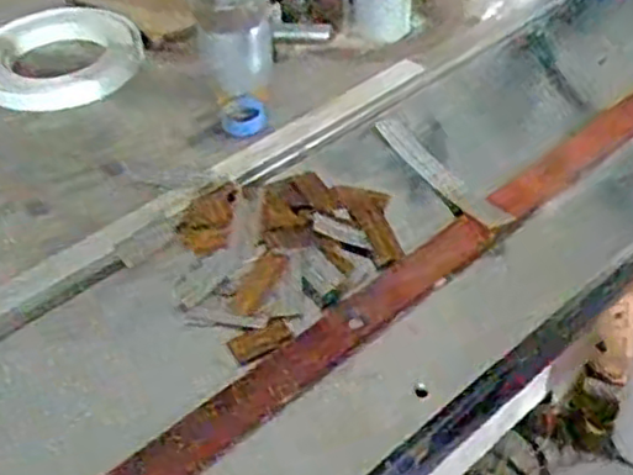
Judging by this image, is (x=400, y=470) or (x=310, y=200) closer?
(x=400, y=470)

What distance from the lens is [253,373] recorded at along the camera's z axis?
0.478 metres

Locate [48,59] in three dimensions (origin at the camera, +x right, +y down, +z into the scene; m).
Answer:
(-0.221, -0.147, 0.713)

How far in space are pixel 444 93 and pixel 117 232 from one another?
0.986 feet

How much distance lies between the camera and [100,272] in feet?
1.762

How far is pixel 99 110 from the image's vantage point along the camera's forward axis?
25.58 inches

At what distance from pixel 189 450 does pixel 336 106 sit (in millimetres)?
312

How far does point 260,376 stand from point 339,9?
382 mm

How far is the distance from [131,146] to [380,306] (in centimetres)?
22.6

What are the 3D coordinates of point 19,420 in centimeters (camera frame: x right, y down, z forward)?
(-16.2, 9.9, 46.6)

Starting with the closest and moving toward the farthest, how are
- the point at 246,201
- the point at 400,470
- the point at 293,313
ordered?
the point at 400,470, the point at 293,313, the point at 246,201

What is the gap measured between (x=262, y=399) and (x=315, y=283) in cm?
8.5

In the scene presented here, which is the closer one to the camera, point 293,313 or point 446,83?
point 293,313

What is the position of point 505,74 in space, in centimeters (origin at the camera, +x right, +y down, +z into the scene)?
(16.0, -13.8, 73.6)

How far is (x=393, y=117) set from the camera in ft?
2.233

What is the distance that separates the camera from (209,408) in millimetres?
460

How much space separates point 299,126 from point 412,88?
110 mm

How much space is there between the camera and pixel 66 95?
0.669 m

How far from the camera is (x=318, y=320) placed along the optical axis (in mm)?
507

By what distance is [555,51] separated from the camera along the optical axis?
758mm

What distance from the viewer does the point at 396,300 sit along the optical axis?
517 millimetres

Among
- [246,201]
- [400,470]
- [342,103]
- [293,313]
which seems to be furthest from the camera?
[342,103]

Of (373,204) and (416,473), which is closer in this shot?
(416,473)
